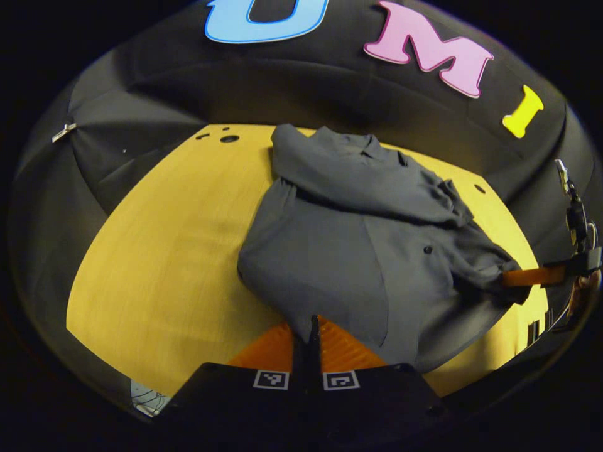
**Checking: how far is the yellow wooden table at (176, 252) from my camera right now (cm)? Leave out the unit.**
23.2

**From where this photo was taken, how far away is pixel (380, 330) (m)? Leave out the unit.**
0.176

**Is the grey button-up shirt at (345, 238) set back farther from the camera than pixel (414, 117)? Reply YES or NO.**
NO

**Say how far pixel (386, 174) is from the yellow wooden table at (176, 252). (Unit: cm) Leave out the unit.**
35.6

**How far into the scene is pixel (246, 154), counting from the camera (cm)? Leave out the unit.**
42.4

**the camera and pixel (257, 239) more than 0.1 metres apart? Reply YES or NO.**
YES

